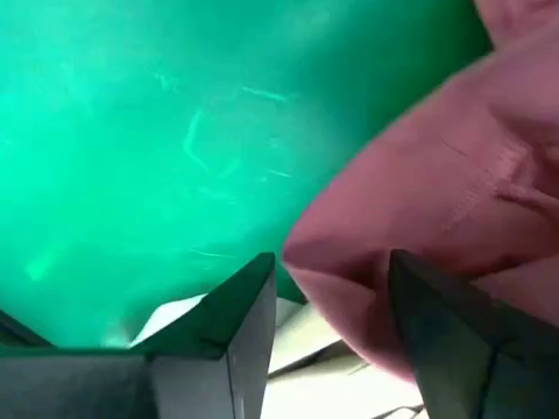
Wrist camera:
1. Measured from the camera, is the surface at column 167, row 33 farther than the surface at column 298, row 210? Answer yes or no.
No.
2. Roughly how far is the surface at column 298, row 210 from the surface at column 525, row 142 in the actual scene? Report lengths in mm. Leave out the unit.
84
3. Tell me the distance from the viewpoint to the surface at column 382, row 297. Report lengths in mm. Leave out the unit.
112
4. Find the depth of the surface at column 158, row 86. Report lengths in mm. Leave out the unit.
121
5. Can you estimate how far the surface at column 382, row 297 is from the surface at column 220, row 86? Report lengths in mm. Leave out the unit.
82
